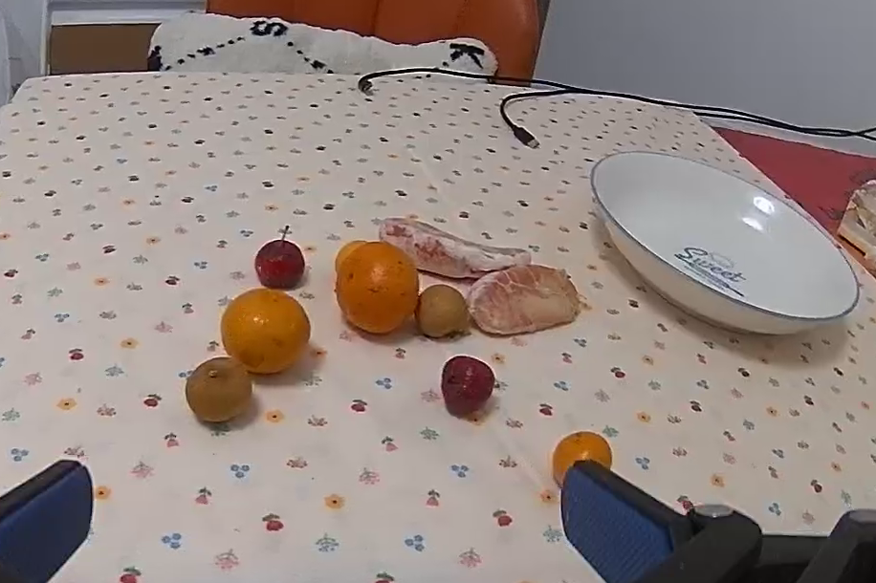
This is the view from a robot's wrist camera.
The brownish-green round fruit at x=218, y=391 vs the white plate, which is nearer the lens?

The brownish-green round fruit

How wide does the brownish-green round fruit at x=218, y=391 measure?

About 2.7 centimetres

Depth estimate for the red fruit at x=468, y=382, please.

About 30.3 centimetres

